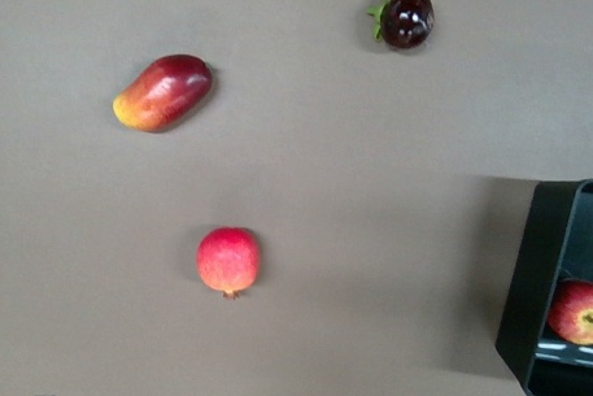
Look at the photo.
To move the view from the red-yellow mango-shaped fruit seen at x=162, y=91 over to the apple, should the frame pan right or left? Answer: Right.
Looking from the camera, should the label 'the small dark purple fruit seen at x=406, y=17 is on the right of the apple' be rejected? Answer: Yes.
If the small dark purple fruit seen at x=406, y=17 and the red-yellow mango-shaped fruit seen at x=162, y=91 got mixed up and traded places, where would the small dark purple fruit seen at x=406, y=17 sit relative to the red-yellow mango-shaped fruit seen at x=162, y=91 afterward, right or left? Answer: Left.
